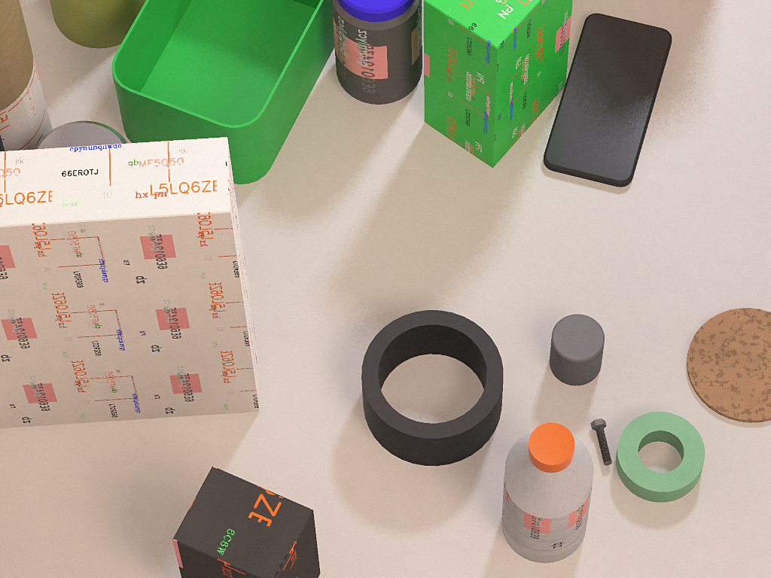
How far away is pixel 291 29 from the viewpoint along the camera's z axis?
6.588 ft

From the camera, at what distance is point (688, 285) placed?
6.251ft

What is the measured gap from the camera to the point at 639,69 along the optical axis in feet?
6.50

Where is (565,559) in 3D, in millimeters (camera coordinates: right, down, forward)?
(124, 187, 1811)

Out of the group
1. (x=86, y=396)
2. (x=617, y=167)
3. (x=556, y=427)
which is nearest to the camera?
(x=556, y=427)

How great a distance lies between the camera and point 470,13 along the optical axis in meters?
1.82

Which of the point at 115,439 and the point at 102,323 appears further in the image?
the point at 115,439

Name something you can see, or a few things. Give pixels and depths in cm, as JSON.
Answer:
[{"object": "bolt", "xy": [601, 439], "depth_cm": 184.3}]

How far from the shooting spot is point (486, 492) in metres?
1.83

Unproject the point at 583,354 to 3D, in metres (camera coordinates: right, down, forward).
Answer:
(0.138, 0.046, 1.835)

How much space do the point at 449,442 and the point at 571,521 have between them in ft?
0.36

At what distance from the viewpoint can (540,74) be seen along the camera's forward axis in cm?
191.7

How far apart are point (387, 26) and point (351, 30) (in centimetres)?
2.7

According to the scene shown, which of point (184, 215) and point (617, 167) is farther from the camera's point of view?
point (617, 167)

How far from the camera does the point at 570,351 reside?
1836 millimetres

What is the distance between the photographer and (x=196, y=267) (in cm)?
166.4

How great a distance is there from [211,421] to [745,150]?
1.474ft

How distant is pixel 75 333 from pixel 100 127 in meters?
0.18
